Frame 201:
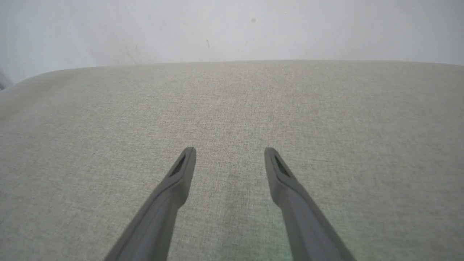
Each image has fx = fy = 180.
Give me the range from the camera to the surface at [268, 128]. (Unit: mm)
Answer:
about 171 mm
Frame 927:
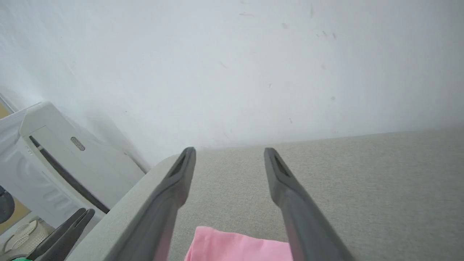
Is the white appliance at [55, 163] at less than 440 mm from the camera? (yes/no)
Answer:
no
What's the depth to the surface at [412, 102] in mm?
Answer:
about 395 mm
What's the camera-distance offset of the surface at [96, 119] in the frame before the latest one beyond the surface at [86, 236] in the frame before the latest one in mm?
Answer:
about 92 mm
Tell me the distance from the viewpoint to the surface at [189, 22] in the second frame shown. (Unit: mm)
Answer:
about 509 mm
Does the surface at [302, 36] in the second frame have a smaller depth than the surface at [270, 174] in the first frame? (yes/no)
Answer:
no
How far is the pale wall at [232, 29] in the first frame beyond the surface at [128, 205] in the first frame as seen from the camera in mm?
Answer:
about 319 mm
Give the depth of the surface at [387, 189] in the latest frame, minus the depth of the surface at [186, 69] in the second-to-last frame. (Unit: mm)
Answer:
-74 mm
